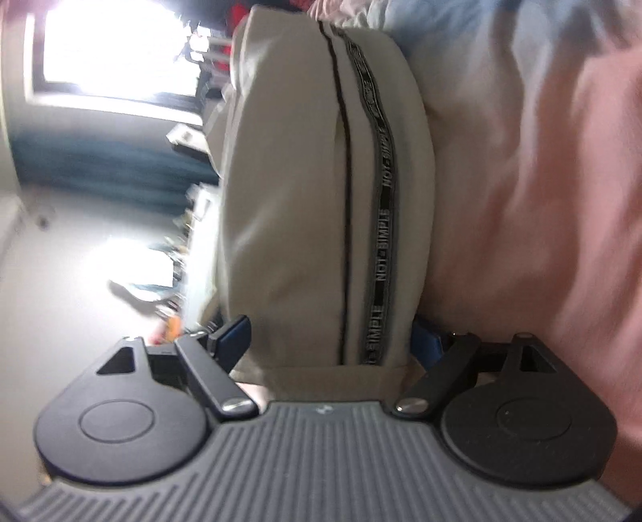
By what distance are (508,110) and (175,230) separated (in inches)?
87.79

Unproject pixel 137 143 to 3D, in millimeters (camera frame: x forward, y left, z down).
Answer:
(1648, 1298, -750)

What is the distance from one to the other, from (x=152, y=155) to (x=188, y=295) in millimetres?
1052

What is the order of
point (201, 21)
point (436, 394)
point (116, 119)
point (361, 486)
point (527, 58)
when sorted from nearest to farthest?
1. point (361, 486)
2. point (436, 394)
3. point (527, 58)
4. point (201, 21)
5. point (116, 119)

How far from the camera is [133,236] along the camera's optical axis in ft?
6.046

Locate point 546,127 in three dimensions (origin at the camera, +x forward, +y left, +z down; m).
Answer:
(0.096, -0.097, -0.055)

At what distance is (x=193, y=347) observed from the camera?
0.265 feet

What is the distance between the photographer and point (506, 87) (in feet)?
0.386

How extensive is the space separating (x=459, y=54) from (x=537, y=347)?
0.583 ft

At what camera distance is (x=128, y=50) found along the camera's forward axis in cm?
117.1

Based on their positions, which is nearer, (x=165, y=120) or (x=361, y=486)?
(x=361, y=486)

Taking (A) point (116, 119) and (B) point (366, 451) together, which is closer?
(B) point (366, 451)

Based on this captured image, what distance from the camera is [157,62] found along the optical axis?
1301 mm

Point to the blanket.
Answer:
(542, 201)

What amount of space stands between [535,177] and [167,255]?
2.088m

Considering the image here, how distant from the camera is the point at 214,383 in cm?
6.5

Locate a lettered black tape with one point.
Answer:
[381, 249]

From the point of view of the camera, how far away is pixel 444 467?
0.041 metres

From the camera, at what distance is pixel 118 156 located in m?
1.631
